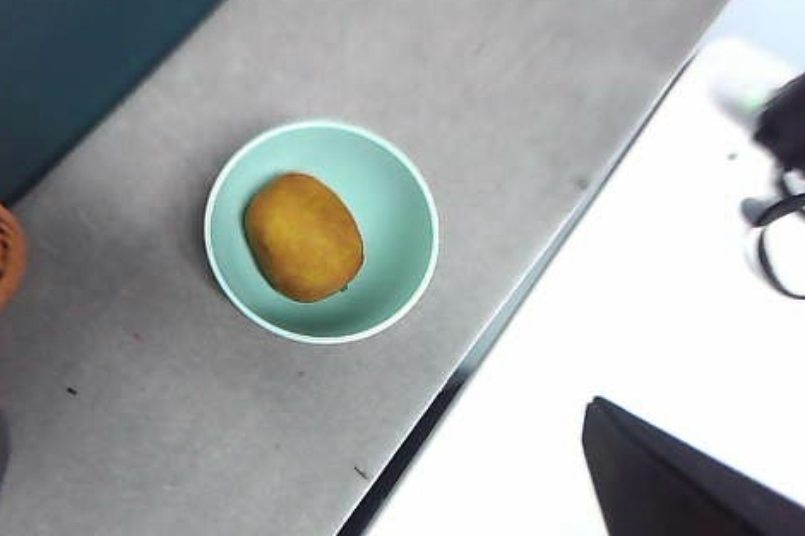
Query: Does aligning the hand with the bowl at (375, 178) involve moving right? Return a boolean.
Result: true
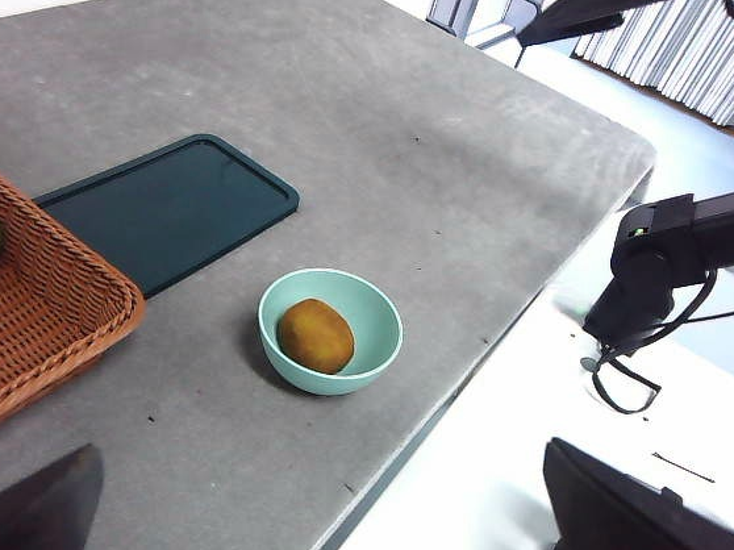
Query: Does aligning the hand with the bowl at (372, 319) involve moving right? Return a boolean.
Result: true
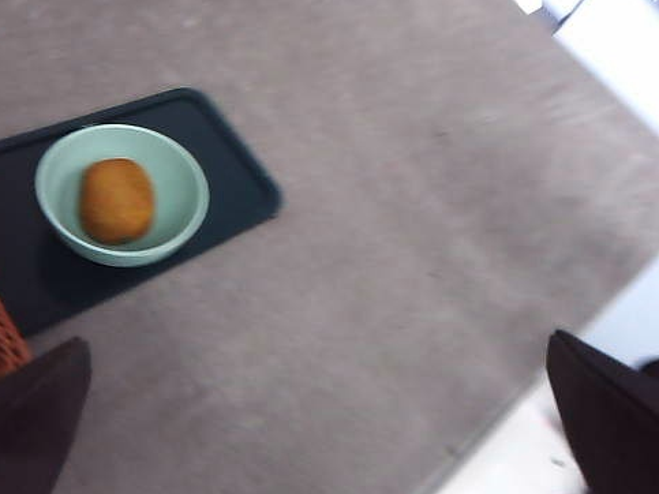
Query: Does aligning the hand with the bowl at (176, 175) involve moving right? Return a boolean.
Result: false
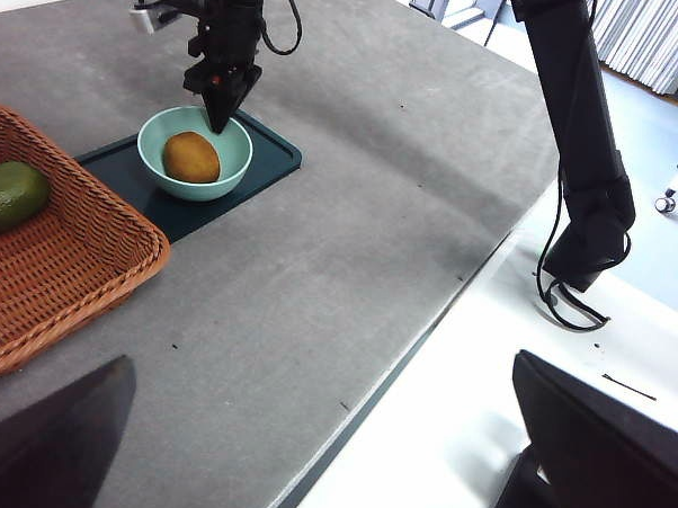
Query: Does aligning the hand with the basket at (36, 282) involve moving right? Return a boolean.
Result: false
